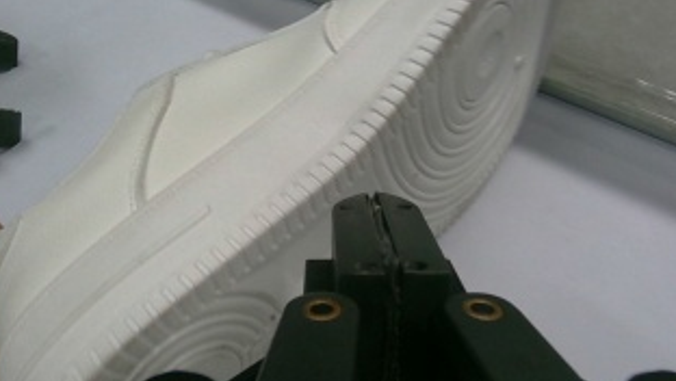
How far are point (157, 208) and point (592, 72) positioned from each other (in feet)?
0.834

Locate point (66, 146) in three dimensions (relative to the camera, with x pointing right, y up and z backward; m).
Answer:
(-0.165, 0.027, -0.282)

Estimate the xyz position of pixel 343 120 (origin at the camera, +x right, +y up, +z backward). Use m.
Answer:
(0.002, 0.022, -0.150)

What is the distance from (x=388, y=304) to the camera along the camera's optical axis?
79mm

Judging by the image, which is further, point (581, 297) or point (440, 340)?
point (581, 297)

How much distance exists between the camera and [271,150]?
0.486ft

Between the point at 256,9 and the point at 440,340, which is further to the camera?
the point at 256,9

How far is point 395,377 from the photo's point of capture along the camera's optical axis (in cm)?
8.0

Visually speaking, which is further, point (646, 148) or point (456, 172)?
point (646, 148)

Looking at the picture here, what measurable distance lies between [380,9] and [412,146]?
0.049m

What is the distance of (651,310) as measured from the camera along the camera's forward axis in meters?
0.193

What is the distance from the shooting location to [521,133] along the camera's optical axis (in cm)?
25.6

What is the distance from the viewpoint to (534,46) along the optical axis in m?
0.211

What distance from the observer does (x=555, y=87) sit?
0.883ft

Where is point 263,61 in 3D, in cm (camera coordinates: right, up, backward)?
(-2.8, 4.9, -18.0)

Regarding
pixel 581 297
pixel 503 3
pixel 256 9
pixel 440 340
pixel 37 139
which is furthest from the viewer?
pixel 256 9

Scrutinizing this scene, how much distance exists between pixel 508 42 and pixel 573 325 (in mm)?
118

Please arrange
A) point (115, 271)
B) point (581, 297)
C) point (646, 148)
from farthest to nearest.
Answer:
point (646, 148), point (581, 297), point (115, 271)

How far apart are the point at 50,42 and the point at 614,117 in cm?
38.1

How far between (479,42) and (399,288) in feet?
0.391

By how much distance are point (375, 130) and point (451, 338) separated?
89 mm

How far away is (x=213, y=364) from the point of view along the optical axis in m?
0.137

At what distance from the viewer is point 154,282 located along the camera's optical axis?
0.119 m
